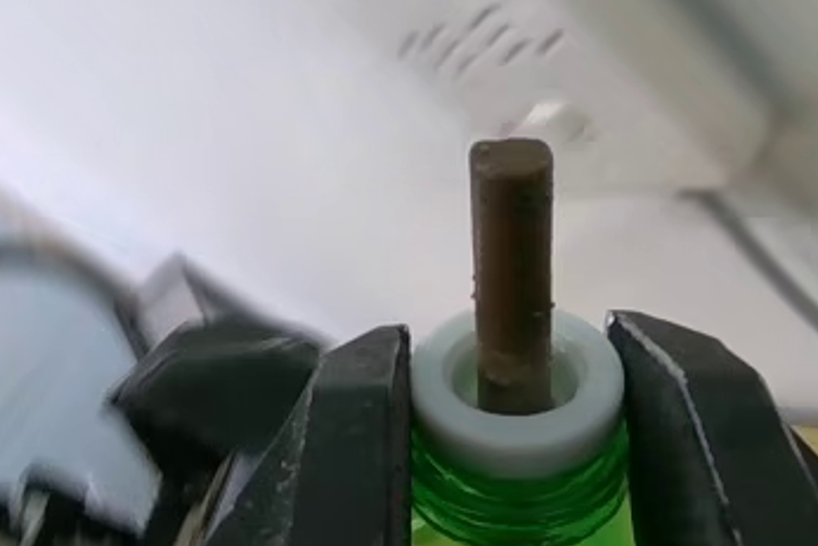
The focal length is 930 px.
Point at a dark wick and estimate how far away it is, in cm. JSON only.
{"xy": [507, 244], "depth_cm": 8.2}
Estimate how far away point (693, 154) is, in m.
0.220
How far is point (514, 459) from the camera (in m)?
0.084
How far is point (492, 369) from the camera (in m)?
0.089
